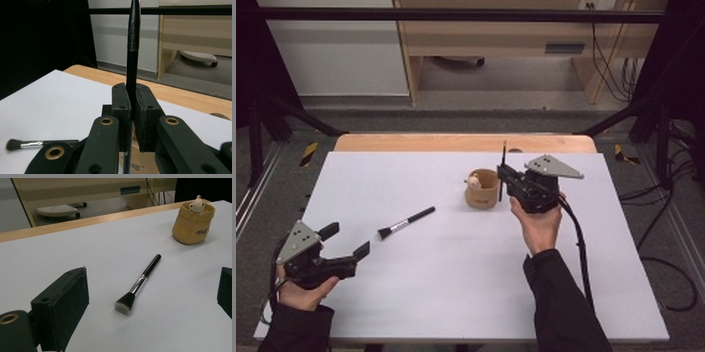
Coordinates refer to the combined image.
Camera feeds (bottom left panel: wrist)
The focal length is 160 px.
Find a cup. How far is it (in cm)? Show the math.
Pixel: (194, 223)
Opposite edges: (185, 244), (201, 199)
Size in pixels = sqrt((201 - 185)**2 + (244 - 199)**2) = 48 px
Actual size ~ 10.1 cm
Depth = focal length * actual size / size in pixels = 160 * 10.1 / 48 = 33.7 cm
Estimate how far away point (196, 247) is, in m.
0.37
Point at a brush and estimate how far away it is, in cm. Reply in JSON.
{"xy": [139, 284], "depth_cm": 25.7}
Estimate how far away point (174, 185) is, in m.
1.70
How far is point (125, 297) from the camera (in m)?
0.23
